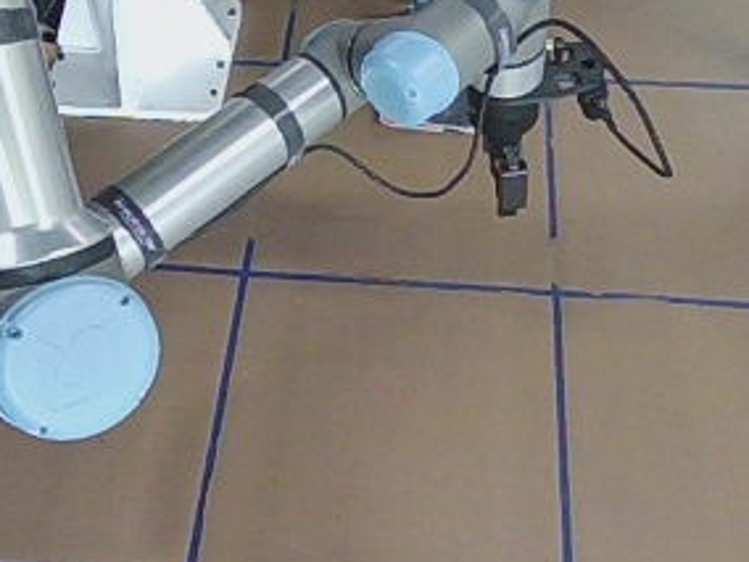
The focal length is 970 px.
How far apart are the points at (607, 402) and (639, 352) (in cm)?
8.7
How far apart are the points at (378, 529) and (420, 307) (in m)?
0.30
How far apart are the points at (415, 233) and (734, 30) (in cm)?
65.7
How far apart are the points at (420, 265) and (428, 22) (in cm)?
48.9
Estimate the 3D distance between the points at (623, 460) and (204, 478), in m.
0.47
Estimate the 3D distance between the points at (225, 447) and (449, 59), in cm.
53.5
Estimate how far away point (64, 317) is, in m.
0.63
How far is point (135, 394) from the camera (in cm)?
67.3
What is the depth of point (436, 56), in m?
0.80
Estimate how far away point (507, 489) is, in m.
1.08
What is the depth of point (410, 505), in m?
1.07
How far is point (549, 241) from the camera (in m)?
1.29
